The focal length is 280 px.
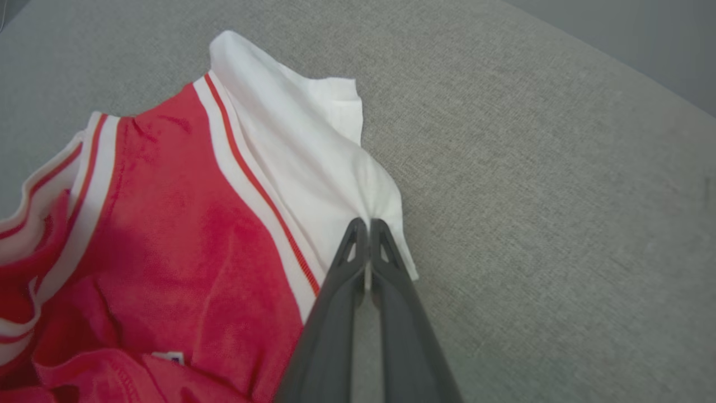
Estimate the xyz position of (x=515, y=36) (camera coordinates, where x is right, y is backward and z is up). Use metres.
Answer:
(0.096, -0.164, 0.101)

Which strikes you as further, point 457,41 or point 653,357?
point 457,41

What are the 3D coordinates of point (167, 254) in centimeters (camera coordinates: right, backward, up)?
(-9.8, -13.9, -2.8)

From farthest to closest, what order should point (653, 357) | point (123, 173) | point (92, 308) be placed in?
1. point (123, 173)
2. point (92, 308)
3. point (653, 357)

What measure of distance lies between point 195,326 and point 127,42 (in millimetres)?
218

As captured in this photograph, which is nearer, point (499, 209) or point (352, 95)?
point (499, 209)

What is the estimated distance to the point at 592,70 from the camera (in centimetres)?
15.3

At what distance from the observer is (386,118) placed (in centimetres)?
15.2

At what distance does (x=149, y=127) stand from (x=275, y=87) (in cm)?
8.7

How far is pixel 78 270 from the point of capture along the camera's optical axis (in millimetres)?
142

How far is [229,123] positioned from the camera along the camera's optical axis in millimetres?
153

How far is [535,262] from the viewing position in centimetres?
12.4

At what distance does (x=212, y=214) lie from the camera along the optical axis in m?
0.142

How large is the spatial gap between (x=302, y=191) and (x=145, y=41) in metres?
0.185

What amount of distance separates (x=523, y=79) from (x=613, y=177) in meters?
0.069

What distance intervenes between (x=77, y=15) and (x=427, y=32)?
11.93 inches

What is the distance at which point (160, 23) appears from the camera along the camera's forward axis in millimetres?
199

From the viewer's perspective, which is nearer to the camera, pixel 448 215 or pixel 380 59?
pixel 448 215

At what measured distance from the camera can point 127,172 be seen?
0.154m

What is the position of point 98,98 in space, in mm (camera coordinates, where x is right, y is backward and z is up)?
(-188, -190, 74)

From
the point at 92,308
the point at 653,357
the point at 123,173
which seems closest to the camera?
the point at 653,357

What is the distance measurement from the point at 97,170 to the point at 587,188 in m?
0.264

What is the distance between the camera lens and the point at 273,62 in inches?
6.41
